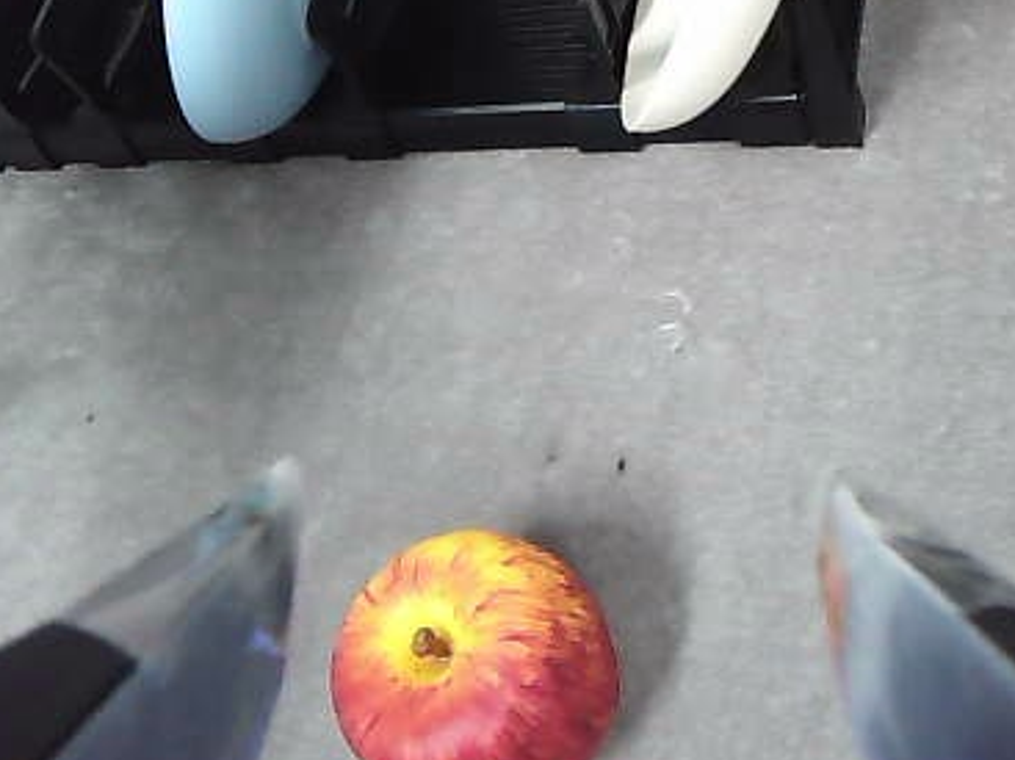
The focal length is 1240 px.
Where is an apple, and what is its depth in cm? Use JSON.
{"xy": [477, 672], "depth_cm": 30.6}
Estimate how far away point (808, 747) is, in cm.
33.3
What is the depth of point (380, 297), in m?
0.451
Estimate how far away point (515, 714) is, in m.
0.302
